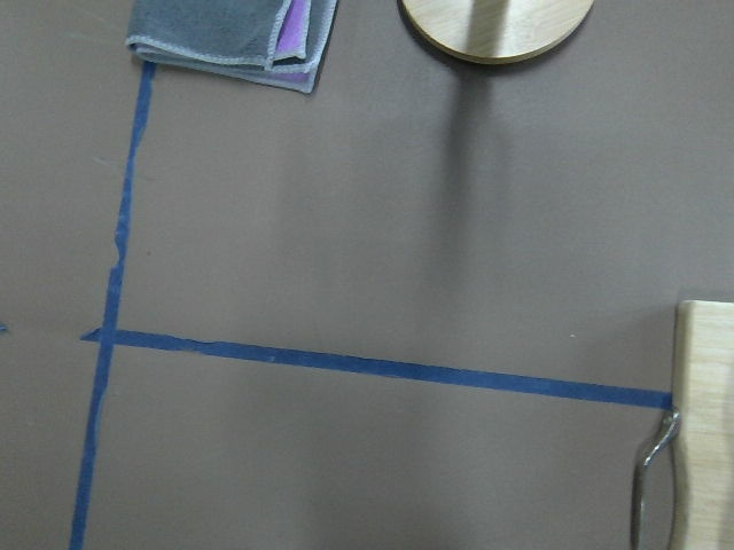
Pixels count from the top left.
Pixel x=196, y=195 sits 14.0 inches from the camera.
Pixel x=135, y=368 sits 13.8 inches from the camera.
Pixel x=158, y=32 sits 13.7 inches from the camera.
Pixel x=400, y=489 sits 12.8 inches from the camera.
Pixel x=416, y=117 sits 13.5 inches from the camera.
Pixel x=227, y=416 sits 13.4 inches from the camera.
